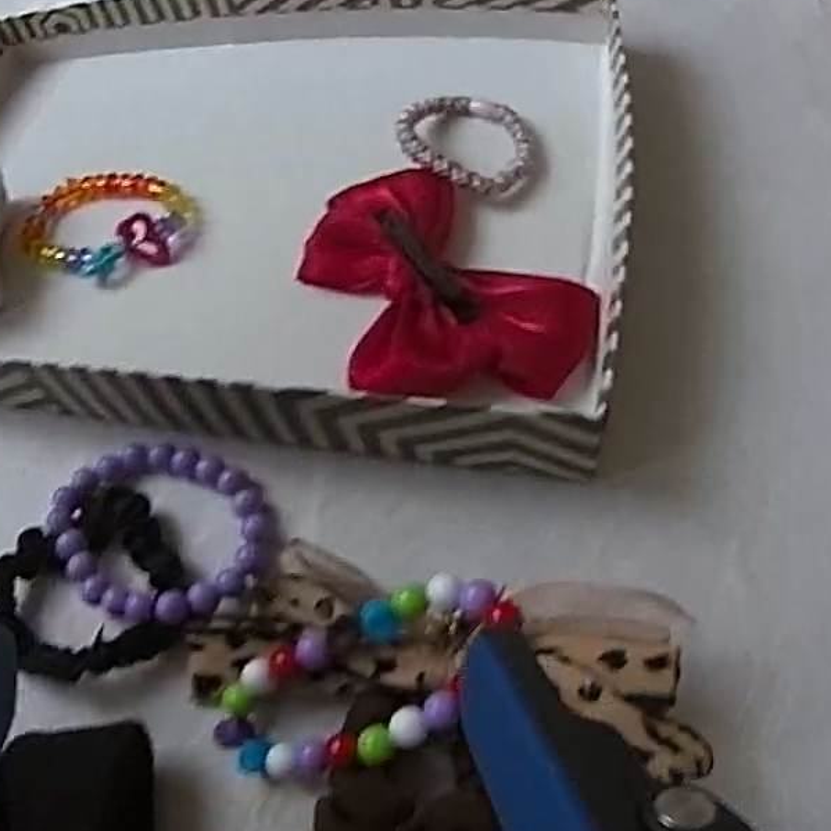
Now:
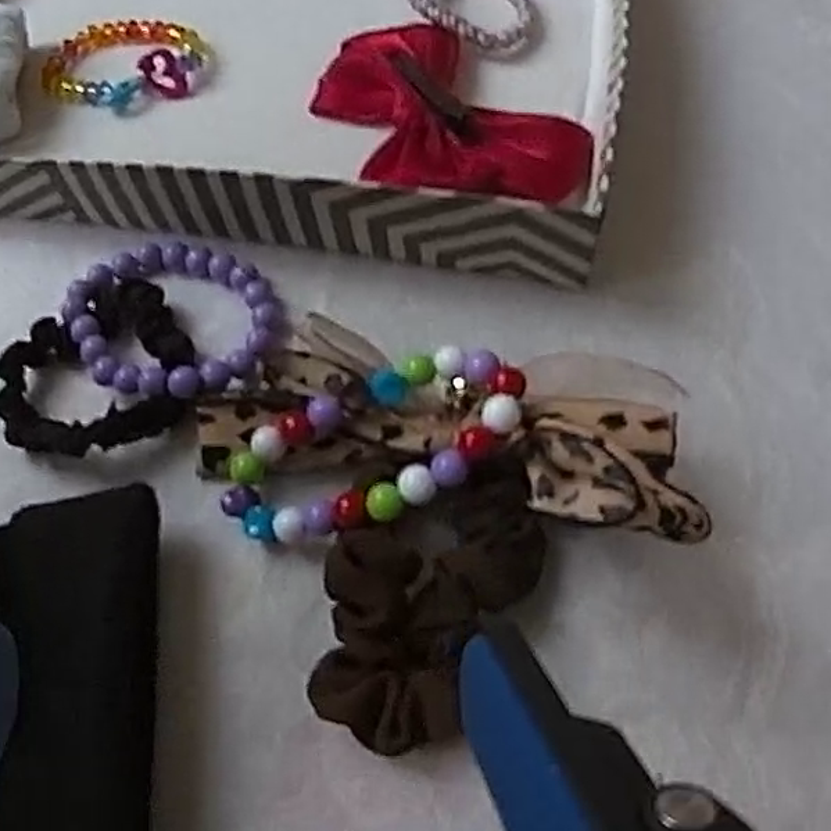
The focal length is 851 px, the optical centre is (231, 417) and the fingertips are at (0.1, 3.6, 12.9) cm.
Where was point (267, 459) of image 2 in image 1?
[258, 693]
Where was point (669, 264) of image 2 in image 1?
[679, 436]
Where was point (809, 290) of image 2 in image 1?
[826, 451]
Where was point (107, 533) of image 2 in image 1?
[101, 766]
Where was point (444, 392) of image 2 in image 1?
[437, 625]
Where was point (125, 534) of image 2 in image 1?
[119, 768]
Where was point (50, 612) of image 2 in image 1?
out of view
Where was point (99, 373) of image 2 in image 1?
[87, 593]
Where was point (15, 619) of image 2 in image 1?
out of view
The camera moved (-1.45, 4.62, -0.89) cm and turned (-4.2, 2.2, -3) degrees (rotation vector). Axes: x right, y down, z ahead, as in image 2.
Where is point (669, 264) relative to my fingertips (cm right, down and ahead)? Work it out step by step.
In image 1: (679, 436)
Lens distortion: too large to triangulate
Estimated depth ≈ 24.5 cm
Right of the camera ≈ 14.1 cm
Down from the camera ≈ -4.9 cm
From the fingertips = (right, down, depth) − fingertips = (14.1, -4.9, 24.5) − (0.1, 3.6, 12.9) = (14.0, -8.5, 11.6) cm
Would closing now pinch that exact spot? no
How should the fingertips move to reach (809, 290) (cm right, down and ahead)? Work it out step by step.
In image 1: (826, 451)
Lens distortion: too large to triangulate
Estimated depth ≈ 22.8 cm
Right of the camera ≈ 18.8 cm
Down from the camera ≈ -4.1 cm
From the fingertips = (right, down, depth) − fingertips = (18.8, -4.1, 22.8) − (0.1, 3.6, 12.9) = (18.7, -7.7, 9.9) cm
Would closing now pinch that exact spot? no
